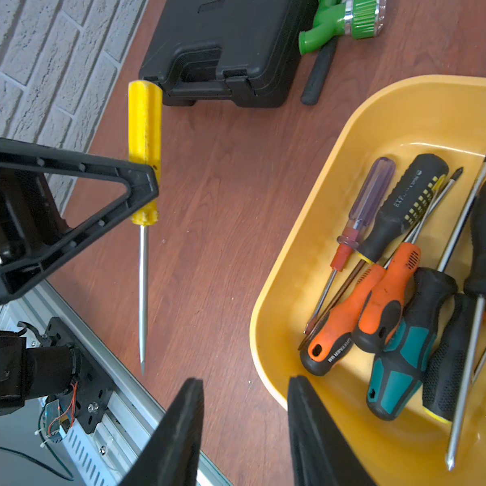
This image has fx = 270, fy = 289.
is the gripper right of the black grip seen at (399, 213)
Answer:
no
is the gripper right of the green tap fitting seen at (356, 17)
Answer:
no
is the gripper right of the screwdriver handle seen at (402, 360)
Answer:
no
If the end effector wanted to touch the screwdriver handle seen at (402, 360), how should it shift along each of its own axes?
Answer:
right: 10.8 cm / down: 6.9 cm / forward: 7.4 cm
